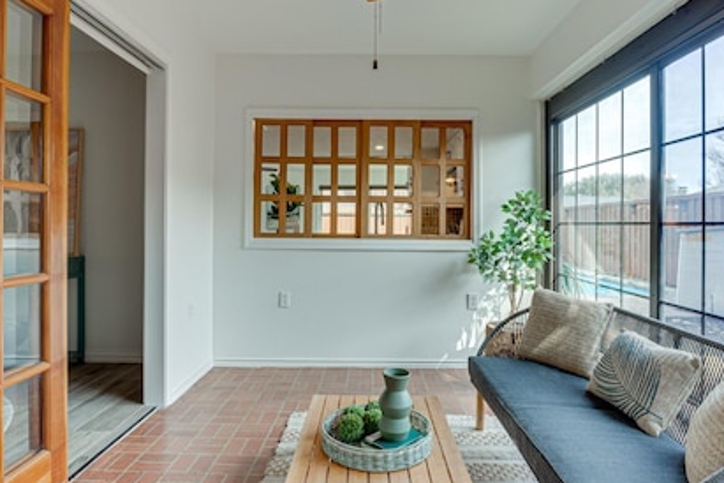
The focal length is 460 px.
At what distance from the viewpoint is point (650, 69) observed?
2.53 metres

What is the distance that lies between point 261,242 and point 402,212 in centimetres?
125

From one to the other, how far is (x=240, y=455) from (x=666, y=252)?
8.23 ft

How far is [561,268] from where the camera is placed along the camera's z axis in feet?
12.3

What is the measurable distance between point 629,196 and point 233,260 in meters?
3.05

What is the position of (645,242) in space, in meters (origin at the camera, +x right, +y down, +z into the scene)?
(1.62, 0.00, 2.60)

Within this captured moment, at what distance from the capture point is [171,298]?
10.5 ft

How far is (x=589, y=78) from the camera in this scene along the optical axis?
10.5ft

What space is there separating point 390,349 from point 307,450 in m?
2.31

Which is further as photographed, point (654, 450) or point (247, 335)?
point (247, 335)

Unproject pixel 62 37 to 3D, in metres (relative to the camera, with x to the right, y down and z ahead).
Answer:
(-1.37, -0.94, 2.10)

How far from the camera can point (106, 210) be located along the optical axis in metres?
4.05

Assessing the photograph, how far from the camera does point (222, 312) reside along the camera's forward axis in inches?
158

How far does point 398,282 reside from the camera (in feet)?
13.1

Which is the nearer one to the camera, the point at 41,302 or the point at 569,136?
the point at 41,302

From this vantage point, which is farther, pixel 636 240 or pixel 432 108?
pixel 432 108

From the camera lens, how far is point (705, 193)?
83.2 inches

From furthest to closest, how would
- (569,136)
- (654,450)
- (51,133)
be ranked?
1. (569,136)
2. (51,133)
3. (654,450)

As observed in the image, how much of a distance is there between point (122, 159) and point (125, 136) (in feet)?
0.66

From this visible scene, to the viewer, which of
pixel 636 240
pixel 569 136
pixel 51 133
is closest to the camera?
pixel 51 133

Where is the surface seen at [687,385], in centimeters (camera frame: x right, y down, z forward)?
(124, 54, 176)

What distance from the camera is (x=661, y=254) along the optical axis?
8.07 feet

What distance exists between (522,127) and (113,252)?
3.74 meters
